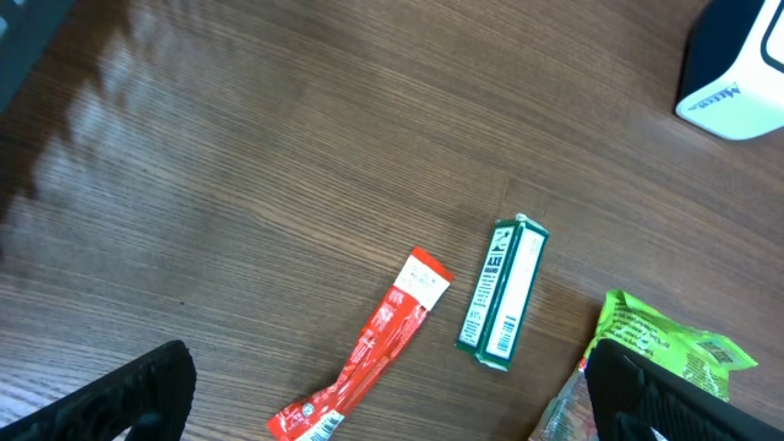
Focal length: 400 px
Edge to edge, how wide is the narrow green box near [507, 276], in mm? 35
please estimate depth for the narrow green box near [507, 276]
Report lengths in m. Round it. 0.26
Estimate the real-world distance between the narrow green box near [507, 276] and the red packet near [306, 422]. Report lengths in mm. 154
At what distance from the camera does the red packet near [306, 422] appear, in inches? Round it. 9
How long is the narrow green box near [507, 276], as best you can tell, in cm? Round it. 10
